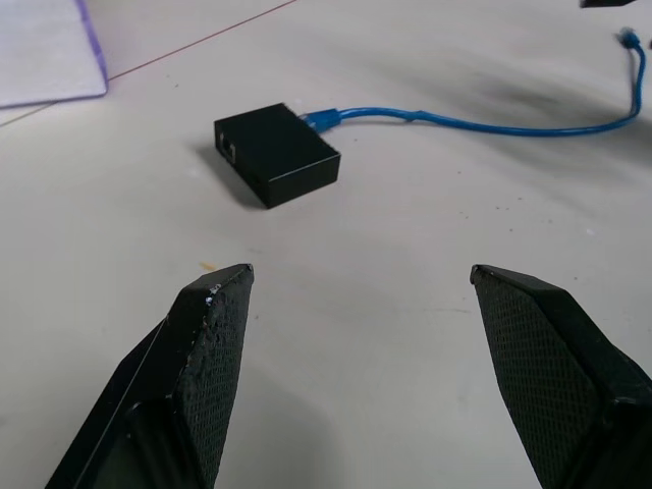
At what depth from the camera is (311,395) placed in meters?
0.129

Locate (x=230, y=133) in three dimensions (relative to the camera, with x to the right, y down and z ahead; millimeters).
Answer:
(-49, -58, 206)

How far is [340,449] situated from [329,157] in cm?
13.5

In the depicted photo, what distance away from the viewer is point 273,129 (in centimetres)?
21.2

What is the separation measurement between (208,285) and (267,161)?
12.8cm

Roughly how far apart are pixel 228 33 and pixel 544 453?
1.116 feet

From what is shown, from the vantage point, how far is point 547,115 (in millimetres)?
286

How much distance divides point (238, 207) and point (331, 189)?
4.9 centimetres

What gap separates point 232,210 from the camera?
0.195 m

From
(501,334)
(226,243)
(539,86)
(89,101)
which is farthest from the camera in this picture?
(539,86)

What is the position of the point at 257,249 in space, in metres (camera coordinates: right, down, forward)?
(-0.030, 0.001, 0.181)

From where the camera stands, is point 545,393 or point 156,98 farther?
point 156,98

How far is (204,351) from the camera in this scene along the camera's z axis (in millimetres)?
68

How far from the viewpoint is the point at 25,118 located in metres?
0.224

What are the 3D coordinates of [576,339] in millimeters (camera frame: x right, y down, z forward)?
(41, 15, 65)

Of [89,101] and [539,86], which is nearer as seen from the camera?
[89,101]

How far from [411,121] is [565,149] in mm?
106

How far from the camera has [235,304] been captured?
0.289ft

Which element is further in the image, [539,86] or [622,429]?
[539,86]

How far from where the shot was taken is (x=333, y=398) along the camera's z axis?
13.0 cm

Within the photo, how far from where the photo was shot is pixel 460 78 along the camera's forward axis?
30.3cm

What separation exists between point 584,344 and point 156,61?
30.3cm

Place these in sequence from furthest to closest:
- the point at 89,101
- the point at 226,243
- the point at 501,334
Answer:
the point at 89,101
the point at 226,243
the point at 501,334
